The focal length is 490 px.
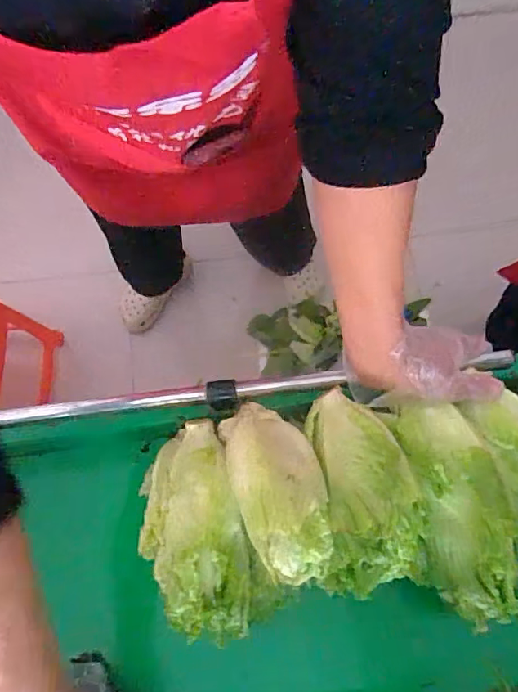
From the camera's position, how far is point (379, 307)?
410mm

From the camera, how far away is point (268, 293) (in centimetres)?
134.2

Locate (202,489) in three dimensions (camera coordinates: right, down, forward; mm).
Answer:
(-51, 128, 440)

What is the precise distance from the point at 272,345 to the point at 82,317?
1.719 feet

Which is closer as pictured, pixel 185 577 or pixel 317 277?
pixel 185 577

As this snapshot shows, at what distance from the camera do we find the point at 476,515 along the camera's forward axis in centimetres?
39.5

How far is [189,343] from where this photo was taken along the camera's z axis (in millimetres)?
1333

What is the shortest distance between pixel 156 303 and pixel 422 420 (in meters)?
0.950

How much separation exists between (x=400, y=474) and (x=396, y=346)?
4.26 inches

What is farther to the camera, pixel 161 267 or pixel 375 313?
pixel 161 267

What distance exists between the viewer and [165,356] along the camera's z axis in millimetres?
1318

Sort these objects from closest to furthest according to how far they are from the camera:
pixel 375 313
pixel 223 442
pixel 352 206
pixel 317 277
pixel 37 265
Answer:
pixel 352 206 → pixel 375 313 → pixel 223 442 → pixel 37 265 → pixel 317 277

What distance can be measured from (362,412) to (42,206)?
1.084 metres

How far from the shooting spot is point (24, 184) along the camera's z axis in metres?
1.201

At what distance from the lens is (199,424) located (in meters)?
0.483

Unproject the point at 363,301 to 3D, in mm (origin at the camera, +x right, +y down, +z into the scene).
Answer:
(88, -38, 414)

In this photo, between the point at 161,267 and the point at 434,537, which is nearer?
the point at 434,537

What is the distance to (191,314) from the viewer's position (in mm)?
1345

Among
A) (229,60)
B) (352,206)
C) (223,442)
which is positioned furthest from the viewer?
(223,442)

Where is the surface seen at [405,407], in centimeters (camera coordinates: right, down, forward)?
(13.9, 5.9, 46.7)

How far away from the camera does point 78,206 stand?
4.186 feet

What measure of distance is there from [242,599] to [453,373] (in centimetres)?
27.3

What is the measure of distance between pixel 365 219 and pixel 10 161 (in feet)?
3.617
